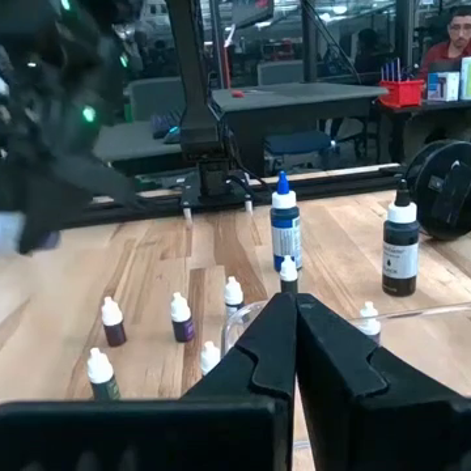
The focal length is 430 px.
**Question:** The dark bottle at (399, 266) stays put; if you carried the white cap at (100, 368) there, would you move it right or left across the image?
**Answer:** right

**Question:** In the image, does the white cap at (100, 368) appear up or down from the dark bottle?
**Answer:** down

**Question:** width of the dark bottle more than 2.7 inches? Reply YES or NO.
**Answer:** NO

